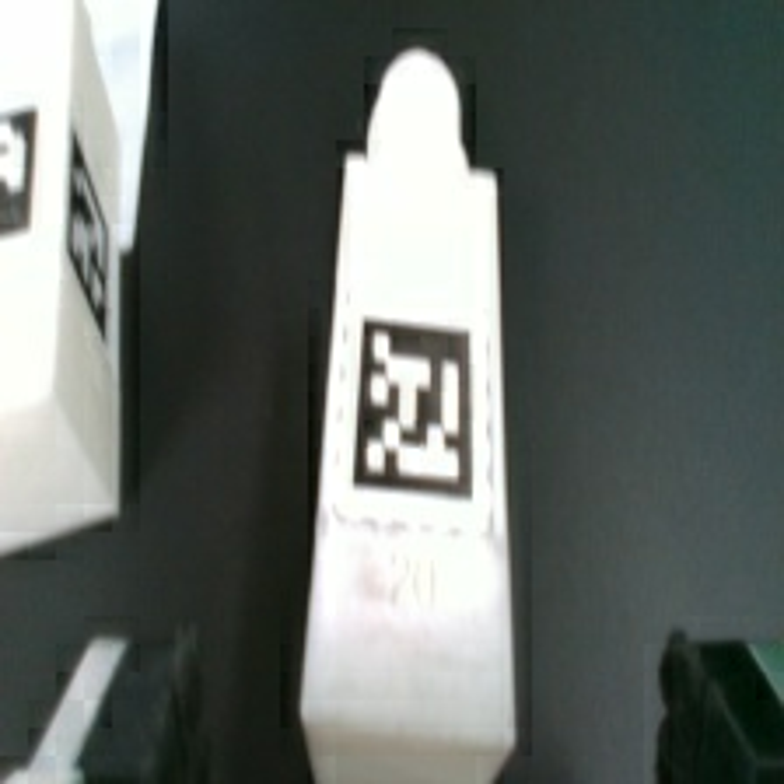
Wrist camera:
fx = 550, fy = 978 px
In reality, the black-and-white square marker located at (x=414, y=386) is 2 cm wide.
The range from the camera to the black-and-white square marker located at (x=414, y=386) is 9 cm.
